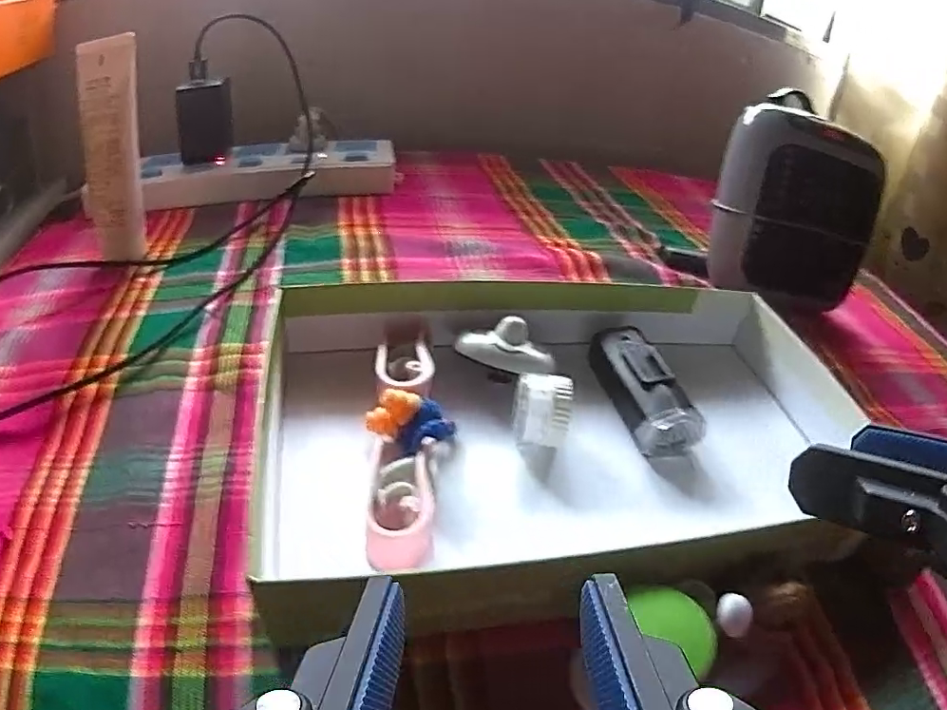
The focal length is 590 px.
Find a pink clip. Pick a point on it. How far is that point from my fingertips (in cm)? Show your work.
Where the fingertips would meet: at (488, 595), depth ≈ 13.1 cm
Pink clip: at (398, 519), depth ≈ 18.2 cm
Ahead = object depth − fingertip depth = 18.2 − 13.1 = 5.1 cm
Right of the fingertips ≈ -2.9 cm
Down from the fingertips ≈ -1.1 cm
Total distance = √(ahead² + right² + down²) = √(5.1² + (-2.9)² + (-1.1)²) = 6.0 cm
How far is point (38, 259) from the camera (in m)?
0.311
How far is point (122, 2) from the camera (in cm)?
35.2
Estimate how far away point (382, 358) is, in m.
0.228
